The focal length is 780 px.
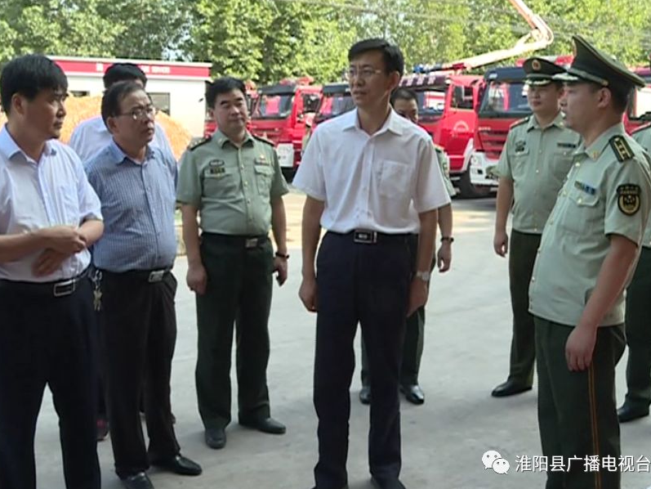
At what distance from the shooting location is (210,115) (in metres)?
3.96

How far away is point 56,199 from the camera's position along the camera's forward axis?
259cm

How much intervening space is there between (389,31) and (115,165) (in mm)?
27140

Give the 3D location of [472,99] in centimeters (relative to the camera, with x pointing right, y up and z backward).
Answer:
(270, 266, -1430)

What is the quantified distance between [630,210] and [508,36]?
28483 mm

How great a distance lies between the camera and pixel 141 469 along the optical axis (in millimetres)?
3287

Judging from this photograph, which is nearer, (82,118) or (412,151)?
(412,151)

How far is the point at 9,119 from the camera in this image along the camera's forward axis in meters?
2.54

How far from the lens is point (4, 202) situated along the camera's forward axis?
2467 millimetres

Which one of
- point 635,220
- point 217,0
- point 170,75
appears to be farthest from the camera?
point 217,0

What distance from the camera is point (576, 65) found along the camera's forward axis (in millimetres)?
2617

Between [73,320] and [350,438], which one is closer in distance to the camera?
[73,320]

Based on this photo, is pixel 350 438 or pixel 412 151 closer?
pixel 412 151

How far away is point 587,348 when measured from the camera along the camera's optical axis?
8.29 feet

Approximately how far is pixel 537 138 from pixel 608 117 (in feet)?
5.30

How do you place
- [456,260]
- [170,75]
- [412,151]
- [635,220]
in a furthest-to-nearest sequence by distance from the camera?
[170,75] > [456,260] > [412,151] > [635,220]

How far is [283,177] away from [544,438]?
6.03 feet

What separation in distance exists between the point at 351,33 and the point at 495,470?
26994mm

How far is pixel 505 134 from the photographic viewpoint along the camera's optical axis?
487 inches

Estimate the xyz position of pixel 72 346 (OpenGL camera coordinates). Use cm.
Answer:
(-86, -35, -265)

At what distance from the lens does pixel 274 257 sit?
13.0 feet

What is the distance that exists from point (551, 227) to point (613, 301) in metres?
0.35

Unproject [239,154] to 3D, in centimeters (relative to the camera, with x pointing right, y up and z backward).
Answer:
(-41, 43, -374)
